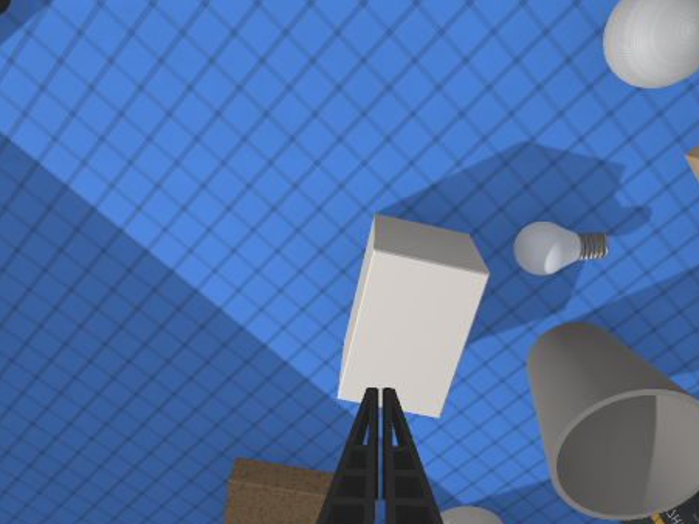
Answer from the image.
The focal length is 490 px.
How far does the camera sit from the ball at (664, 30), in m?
0.179 metres
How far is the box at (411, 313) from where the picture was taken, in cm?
21.4 centimetres
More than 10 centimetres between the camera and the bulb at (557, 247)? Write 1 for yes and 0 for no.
1
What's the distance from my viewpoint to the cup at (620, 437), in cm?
25.2 centimetres
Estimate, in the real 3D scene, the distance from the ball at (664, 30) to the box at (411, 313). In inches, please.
5.7 inches
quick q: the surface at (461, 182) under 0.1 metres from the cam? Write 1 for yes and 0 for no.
0
